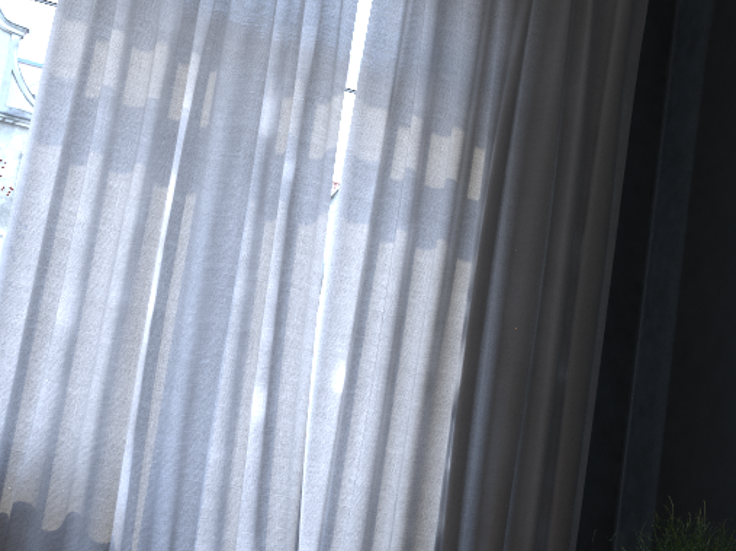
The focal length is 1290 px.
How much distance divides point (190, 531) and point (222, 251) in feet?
2.47

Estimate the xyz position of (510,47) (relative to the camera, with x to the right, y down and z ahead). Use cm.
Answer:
(44, -71, 400)

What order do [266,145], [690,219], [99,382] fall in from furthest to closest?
[690,219]
[266,145]
[99,382]

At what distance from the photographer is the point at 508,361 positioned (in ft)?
12.6

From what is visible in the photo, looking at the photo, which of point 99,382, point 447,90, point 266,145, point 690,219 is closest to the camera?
point 99,382

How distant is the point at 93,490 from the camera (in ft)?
10.8

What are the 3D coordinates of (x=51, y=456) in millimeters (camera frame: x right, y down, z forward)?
(-809, 462, 3266)

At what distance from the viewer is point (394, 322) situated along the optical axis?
373cm

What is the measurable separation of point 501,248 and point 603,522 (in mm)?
967

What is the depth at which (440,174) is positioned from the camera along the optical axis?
12.5 ft

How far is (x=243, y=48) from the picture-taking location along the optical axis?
3652 millimetres

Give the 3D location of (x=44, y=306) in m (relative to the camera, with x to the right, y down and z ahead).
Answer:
(-0.83, 0.08, 3.30)

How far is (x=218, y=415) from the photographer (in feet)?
11.4

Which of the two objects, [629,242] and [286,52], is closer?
[286,52]

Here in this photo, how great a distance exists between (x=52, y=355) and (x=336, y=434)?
0.82 metres

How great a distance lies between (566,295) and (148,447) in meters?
1.36

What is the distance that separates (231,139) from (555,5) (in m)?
1.19

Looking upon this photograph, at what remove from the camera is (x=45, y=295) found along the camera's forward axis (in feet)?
10.8

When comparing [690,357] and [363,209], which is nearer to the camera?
[363,209]

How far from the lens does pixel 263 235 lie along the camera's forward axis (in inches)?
139

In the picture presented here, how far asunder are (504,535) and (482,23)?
1548mm

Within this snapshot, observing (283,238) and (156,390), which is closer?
(156,390)

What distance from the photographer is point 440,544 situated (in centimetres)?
370
